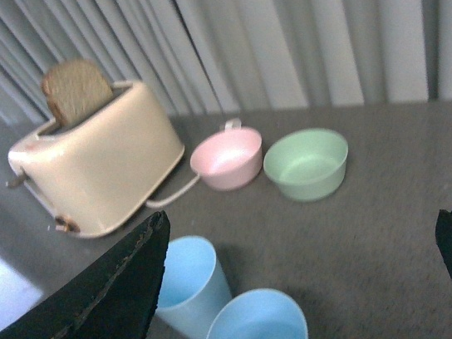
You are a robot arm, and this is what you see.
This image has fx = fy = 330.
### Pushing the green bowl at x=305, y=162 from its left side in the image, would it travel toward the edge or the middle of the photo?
the edge

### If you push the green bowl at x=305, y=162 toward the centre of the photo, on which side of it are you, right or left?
right

